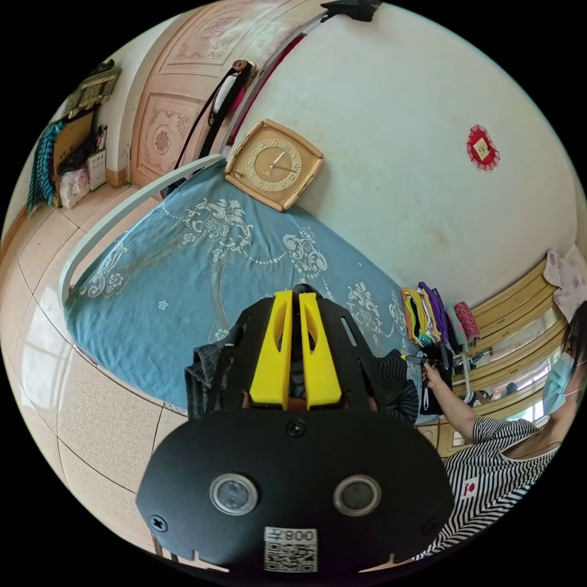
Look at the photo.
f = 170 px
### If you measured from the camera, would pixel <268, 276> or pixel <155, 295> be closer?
Pixel <155, 295>

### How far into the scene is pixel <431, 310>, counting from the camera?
882mm

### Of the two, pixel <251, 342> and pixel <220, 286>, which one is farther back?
Pixel <220, 286>

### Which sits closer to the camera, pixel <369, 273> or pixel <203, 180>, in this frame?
Pixel <203, 180>

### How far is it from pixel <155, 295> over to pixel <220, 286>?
179mm

